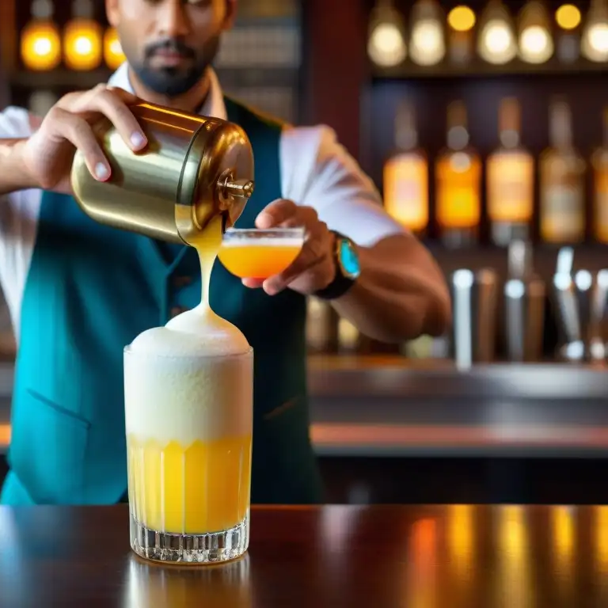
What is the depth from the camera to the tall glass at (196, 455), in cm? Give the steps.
Edge pixels: (190, 356), (190, 564)
Physical size parallel to the image plane ≈ 18.1 cm
Apparent size = 564 - 356 = 208 px
Focal length ≈ 990 px
Depth = focal length · physical size / apparent size = 990 · 18.1 / 208 = 86.1 cm
